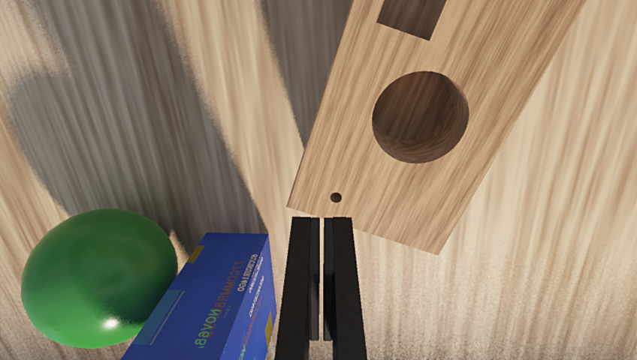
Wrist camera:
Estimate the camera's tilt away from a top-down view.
26°
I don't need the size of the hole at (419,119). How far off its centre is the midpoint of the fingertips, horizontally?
3.6 cm
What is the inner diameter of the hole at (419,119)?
2.9 cm
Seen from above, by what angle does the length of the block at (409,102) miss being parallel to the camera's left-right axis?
72°
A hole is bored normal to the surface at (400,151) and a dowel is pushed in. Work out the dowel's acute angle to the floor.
0°
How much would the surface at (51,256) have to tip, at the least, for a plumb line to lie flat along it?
40°
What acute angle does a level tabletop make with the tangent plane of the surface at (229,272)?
90°
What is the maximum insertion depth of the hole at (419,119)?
2.4 cm
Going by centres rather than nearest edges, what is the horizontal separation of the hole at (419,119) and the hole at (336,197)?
3.8 cm
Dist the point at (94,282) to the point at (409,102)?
14.7 cm
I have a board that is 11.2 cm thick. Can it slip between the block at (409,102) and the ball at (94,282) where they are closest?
no
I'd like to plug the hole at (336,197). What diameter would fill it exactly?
0.4 cm
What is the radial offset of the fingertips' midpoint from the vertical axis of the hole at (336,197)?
0.5 cm
